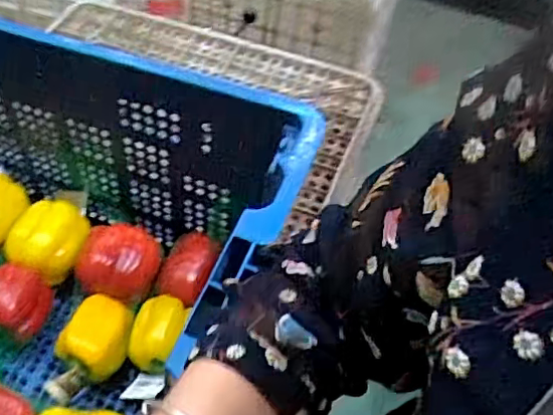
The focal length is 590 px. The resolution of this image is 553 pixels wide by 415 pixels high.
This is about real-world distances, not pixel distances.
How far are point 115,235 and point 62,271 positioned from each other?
0.326 ft

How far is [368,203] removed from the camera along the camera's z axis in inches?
12.03

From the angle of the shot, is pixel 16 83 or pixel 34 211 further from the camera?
pixel 34 211

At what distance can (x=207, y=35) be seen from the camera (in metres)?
1.124

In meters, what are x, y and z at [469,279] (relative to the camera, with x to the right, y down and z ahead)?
(0.062, 0.025, 0.215)

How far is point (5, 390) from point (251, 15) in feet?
3.287

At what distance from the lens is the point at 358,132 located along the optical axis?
95.3 cm

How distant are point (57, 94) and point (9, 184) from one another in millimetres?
192

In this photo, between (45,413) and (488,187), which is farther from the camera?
(45,413)

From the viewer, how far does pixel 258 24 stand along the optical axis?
1.369 metres

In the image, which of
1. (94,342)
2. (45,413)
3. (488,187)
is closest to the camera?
(488,187)

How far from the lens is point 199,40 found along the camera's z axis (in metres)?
1.105

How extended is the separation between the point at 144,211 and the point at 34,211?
0.466 feet

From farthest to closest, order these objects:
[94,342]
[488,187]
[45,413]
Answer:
[94,342] > [45,413] > [488,187]

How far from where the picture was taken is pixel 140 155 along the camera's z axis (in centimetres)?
66.2

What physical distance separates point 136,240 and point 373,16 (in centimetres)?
84.9

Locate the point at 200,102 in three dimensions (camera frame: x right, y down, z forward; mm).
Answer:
(-75, -98, 556)

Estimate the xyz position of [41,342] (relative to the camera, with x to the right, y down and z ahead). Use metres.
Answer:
(-0.308, 0.177, 0.715)

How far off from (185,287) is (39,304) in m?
0.177

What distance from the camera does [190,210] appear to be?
0.707m

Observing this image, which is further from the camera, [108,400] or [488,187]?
[108,400]

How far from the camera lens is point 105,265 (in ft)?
2.234

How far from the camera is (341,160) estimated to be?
0.931 meters
